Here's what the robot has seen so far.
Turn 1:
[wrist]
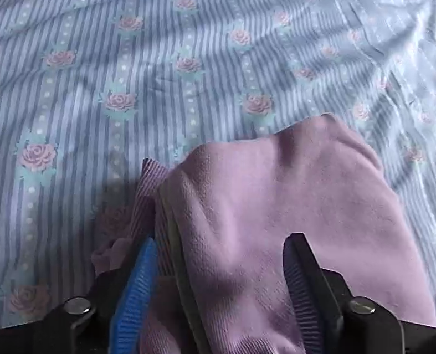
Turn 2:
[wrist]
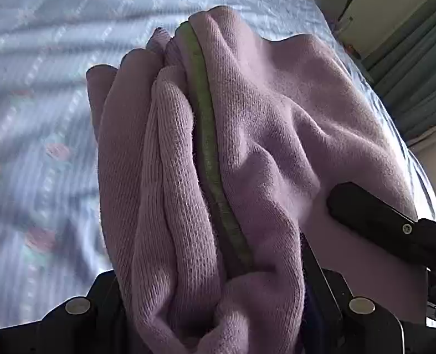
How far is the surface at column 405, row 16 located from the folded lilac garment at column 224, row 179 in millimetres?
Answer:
2826mm
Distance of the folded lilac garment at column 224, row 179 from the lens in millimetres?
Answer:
99mm
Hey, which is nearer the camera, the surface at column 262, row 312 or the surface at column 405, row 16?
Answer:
The surface at column 262, row 312
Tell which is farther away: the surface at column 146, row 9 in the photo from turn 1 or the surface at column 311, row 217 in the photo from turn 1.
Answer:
The surface at column 146, row 9 in the photo from turn 1
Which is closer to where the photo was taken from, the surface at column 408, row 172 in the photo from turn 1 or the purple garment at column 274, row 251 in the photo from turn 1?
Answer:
The purple garment at column 274, row 251 in the photo from turn 1
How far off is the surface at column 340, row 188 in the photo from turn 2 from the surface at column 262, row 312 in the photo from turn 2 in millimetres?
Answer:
78mm
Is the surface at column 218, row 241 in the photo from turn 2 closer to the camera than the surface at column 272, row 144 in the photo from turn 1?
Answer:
Yes
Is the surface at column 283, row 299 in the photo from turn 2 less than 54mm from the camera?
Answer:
No
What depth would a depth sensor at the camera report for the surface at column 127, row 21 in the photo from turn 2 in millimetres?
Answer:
422mm
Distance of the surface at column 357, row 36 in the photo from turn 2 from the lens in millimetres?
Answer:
2325mm
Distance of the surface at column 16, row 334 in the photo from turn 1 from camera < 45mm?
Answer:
No
